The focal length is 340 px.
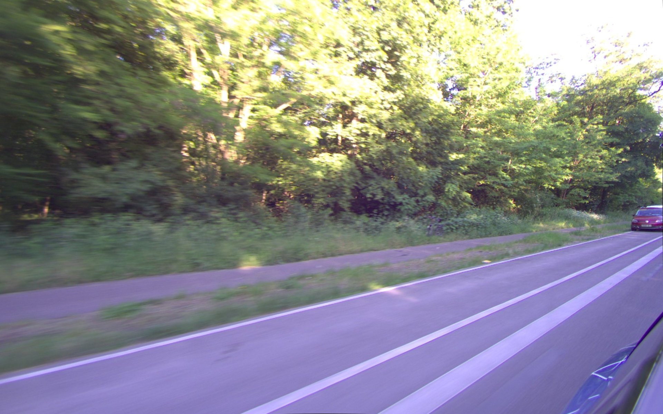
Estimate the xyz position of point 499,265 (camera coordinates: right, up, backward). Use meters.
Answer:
(4.36, -1.51, -8.66)

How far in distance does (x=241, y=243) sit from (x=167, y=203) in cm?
313

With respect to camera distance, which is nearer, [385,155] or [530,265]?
[530,265]

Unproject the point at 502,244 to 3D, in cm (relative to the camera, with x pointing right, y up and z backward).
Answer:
(697, -159, -1364)

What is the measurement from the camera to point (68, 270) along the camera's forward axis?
6.61 metres

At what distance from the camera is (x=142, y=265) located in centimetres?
737

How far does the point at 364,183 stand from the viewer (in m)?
15.7

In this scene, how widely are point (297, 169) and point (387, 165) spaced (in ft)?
15.1

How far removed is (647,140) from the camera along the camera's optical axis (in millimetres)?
37757

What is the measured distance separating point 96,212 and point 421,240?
1110 centimetres

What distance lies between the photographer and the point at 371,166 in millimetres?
15300

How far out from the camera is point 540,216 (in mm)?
25962

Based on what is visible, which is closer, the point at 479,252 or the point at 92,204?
the point at 92,204

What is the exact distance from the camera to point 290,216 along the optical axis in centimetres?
1204

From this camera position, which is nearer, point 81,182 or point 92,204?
point 81,182

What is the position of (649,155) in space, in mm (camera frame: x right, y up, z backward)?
(33368, 4745, -35528)

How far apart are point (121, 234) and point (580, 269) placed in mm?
11217

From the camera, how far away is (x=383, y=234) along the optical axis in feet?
43.7

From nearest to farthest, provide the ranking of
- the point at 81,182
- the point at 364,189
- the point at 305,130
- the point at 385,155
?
1. the point at 81,182
2. the point at 305,130
3. the point at 364,189
4. the point at 385,155

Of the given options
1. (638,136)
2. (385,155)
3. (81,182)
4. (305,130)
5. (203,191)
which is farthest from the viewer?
(638,136)

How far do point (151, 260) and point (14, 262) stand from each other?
231 centimetres

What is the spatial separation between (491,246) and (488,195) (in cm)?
1409

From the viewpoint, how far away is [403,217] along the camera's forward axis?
15389mm
